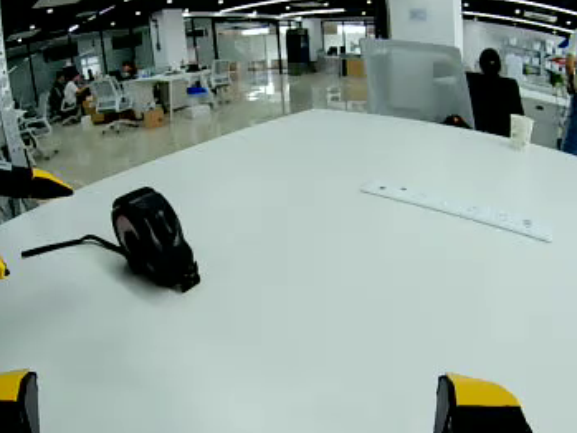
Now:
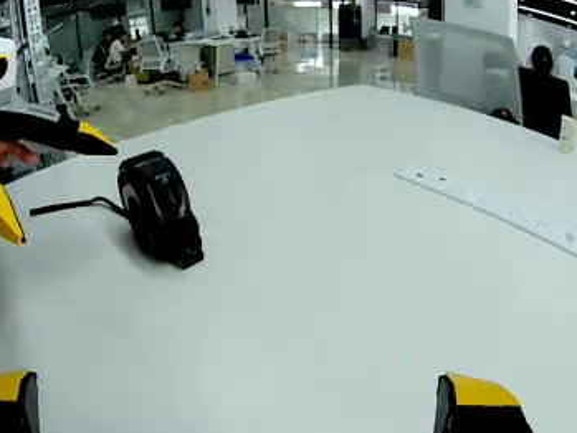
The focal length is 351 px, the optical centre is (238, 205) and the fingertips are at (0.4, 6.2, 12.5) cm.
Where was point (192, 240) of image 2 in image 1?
[188, 266]
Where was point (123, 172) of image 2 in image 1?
[117, 209]
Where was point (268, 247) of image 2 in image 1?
[256, 266]
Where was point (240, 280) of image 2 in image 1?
[233, 300]
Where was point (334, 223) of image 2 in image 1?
[313, 239]
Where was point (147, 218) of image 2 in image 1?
[146, 249]
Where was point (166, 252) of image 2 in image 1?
[165, 278]
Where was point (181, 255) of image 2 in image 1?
[179, 280]
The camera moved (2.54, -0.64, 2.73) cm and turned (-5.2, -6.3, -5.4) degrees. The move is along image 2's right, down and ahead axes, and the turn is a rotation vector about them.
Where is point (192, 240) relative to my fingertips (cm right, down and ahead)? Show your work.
Match in image 1: (188, 266)
Lens distortion: small
Corrected for the turn = (188, 266) rotated by (5.2, 6.3, 5.4) degrees = (223, 230)
Parallax in x = 223 - 192 = 31 px
Pixels from centre = 223 - 238 = -15 px
Depth = (focal length * move right - pixels from centre * move ahead) / parallax = (351 * 2.54 - (-15) * 2.73) / 31 = (891.54 - (-40.95)) / 31 = 932.49 / 31 = 30.1 cm
Right of the camera = (x - centre x) * depth / focal length = (192 - 238) * 30.1 / 351 = -3.9 cm
Down from the camera = (y - centre y) * depth / focal length = (240 - 205) * 30.1 / 351 = 3.0 cm
From the fingertips = (right, down, depth) - fingertips = (-3.9, 3.0, 30.1) - (0.4, 6.2, 12.5) = (-4.3, -3.2, 17.6) cm
Between the fingers? no
